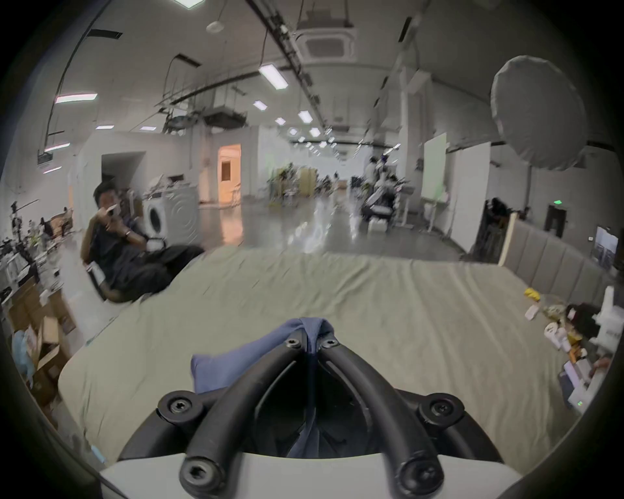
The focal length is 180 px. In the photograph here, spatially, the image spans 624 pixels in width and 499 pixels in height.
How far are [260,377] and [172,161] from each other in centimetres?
785.6

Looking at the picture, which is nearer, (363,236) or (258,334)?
(258,334)

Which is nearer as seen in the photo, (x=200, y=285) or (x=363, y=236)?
(x=200, y=285)

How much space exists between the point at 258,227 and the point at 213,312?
3212mm

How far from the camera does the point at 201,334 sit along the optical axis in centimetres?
43.6

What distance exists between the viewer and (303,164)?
691.0cm

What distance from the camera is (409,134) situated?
14.558 ft

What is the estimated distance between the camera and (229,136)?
5.880 metres

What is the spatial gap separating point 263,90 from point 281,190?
12.862 feet

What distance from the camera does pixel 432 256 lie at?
234.3 centimetres

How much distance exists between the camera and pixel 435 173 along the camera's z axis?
3222mm

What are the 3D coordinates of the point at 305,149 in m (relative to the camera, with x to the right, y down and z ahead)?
(-0.292, -4.046, 6.762)

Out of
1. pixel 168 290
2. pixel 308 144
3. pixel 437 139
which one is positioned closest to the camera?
pixel 168 290

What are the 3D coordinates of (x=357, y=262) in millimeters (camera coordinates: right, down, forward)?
(229, 64, 914)

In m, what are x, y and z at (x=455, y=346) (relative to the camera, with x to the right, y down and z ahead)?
(0.426, 0.285, 0.392)

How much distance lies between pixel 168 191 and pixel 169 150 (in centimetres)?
552.1

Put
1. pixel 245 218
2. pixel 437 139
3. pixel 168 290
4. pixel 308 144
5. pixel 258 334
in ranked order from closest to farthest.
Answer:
pixel 258 334 < pixel 168 290 < pixel 437 139 < pixel 245 218 < pixel 308 144

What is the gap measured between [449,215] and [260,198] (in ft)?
19.612

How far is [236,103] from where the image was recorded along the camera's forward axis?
5.277 m

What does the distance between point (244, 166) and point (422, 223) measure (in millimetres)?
6258

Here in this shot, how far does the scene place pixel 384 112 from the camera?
5425 millimetres

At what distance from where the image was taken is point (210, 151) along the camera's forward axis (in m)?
6.092
